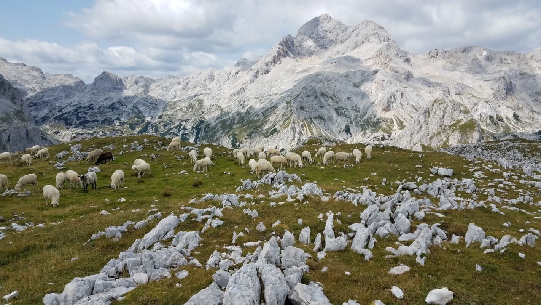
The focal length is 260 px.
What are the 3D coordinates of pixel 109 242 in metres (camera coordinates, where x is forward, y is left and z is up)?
(16.70, 10.19, -5.68)

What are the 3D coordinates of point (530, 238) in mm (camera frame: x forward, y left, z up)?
(15297, -15074, -4958)

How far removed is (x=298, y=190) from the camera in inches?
1078

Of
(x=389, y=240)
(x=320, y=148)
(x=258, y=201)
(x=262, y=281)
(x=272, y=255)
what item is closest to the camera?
(x=262, y=281)

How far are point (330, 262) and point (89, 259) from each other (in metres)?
13.3

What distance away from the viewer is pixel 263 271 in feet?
34.7

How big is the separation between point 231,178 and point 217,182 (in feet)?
9.27

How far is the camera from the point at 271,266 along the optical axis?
11164mm

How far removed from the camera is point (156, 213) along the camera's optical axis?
21.4 m

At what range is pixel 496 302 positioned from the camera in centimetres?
1047

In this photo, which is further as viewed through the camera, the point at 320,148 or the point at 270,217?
the point at 320,148

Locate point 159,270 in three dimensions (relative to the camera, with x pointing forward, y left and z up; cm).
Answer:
(1226, 514, -546)

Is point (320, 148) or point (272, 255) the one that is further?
point (320, 148)

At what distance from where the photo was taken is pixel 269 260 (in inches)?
489

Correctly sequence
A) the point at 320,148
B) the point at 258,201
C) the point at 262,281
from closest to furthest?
the point at 262,281 < the point at 258,201 < the point at 320,148

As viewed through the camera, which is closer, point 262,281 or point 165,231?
point 262,281

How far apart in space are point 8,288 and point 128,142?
64.7 m

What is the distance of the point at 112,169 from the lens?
1815 inches

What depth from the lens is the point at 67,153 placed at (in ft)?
197

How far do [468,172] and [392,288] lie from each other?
39.3 metres

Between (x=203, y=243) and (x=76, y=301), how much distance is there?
22.6ft

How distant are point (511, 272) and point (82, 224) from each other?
88.5 feet

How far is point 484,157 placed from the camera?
71.3 metres
